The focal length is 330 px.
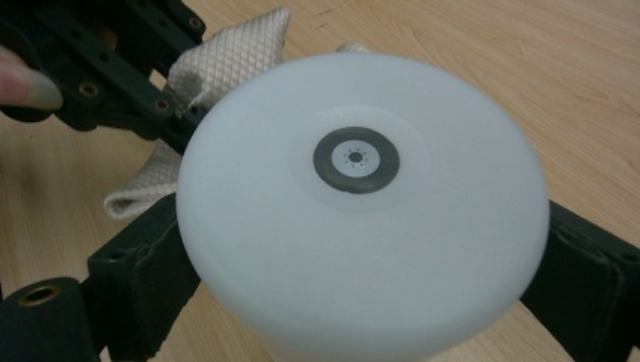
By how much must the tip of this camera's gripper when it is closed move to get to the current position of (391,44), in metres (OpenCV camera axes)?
(0.059, -0.136, 0.191)

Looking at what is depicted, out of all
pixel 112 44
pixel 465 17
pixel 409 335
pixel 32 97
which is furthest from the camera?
pixel 465 17

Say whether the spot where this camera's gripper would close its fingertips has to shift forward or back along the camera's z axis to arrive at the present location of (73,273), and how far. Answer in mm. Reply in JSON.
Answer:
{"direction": "forward", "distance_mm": 74}

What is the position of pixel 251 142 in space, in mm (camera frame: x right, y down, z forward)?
(-15, -8, 71)

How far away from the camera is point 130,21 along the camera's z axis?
5.08 inches

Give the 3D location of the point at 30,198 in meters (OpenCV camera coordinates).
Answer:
(-0.194, 0.011, 0.219)

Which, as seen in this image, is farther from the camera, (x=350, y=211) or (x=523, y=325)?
(x=523, y=325)

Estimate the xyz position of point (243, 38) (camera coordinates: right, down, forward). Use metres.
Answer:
(-0.029, -0.055, 0.126)

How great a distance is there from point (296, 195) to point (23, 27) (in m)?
0.103

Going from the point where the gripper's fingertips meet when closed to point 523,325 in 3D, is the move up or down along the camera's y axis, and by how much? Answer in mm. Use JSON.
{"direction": "down", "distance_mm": 63}

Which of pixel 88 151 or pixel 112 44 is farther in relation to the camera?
pixel 88 151

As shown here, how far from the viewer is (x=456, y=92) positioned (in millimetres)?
77

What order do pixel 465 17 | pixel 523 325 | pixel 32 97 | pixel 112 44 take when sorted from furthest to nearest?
pixel 465 17 > pixel 523 325 > pixel 112 44 > pixel 32 97

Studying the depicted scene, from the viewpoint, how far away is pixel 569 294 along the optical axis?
6.7 cm

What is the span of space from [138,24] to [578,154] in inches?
10.60

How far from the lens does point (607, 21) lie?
1.019 ft

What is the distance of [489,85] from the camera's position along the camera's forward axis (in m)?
0.266

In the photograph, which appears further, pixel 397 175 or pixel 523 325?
pixel 523 325

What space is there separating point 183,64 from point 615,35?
377 millimetres

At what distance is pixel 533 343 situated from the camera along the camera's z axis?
15.7 cm

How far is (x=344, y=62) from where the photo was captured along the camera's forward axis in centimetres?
8.5

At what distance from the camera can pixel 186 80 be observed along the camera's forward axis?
12.2 centimetres

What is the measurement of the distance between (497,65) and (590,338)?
27.2cm

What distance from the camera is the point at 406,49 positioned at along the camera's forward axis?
29.9 centimetres

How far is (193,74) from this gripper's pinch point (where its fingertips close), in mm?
73

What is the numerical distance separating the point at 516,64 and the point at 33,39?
0.321 metres
